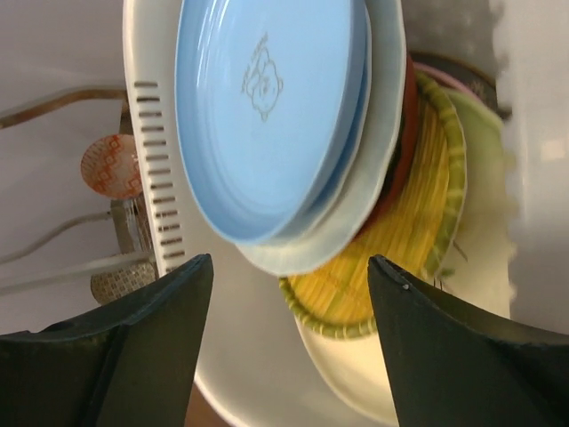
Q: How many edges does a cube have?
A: Twelve edges
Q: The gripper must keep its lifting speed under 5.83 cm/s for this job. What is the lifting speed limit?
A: The lifting speed limit is 5.83 cm/s.
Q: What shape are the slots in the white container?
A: Short, narrow slits
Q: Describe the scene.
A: Several plates of different colours are stacked at an angle in a white container with slotted sides. Two black gripper fingers reach in from the bottom of the picture. Some metal bars and a reddish perforated item are blurred in the background on the left.
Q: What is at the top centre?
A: It is a light blue plate with a simple cartoon outline on it.
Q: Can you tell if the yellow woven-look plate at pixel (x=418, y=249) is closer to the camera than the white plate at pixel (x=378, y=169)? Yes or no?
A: no
